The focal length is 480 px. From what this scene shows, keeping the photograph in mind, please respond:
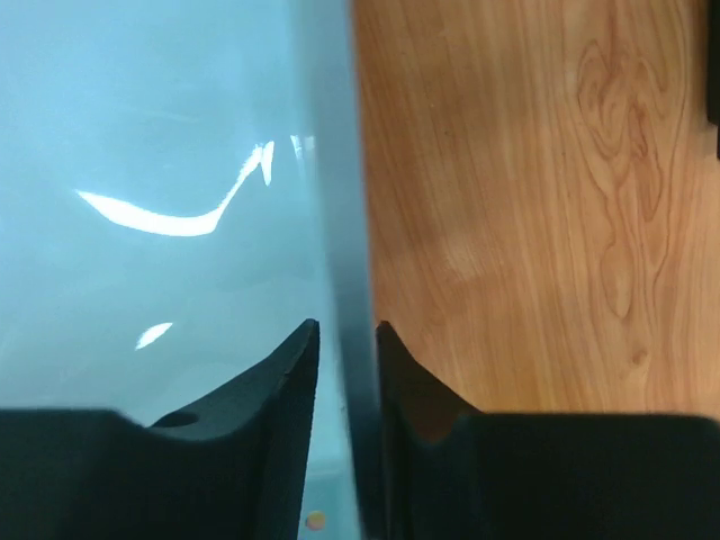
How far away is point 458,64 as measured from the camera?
16.9 cm

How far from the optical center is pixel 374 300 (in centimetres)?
21.6

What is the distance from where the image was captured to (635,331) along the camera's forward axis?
0.783 ft

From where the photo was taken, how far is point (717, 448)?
3.3cm

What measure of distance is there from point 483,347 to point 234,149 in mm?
147

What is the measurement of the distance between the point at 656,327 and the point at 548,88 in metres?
0.139

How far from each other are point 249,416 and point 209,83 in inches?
4.80

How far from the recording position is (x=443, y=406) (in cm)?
8.2

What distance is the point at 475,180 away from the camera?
7.54 inches

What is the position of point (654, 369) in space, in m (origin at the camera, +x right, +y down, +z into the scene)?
(0.156, 0.053, 0.253)

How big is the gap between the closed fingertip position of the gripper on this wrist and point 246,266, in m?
0.062

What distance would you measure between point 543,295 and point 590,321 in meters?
0.031

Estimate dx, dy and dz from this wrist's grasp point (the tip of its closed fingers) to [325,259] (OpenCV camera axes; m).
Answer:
(-0.010, -0.023, 0.046)

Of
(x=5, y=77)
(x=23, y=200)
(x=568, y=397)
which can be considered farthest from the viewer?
(x=568, y=397)

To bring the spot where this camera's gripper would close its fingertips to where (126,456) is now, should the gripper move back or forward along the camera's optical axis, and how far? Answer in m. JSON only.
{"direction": "back", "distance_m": 0.115}

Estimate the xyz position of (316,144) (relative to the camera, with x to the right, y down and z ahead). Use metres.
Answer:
(-0.015, -0.045, 0.173)

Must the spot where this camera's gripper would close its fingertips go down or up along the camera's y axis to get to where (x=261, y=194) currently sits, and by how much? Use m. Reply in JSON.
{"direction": "up", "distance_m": 0.047}

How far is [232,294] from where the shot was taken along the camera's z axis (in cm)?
19.8

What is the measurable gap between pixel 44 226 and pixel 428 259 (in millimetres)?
148

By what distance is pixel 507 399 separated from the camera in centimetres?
25.5

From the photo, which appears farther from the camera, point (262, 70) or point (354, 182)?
point (354, 182)

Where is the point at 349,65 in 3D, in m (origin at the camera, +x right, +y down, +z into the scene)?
(-0.004, -0.070, 0.165)

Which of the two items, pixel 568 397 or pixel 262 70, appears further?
pixel 568 397

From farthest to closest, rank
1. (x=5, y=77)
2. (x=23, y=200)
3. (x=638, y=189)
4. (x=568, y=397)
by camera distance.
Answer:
(x=568, y=397), (x=638, y=189), (x=23, y=200), (x=5, y=77)

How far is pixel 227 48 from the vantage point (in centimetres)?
15.3
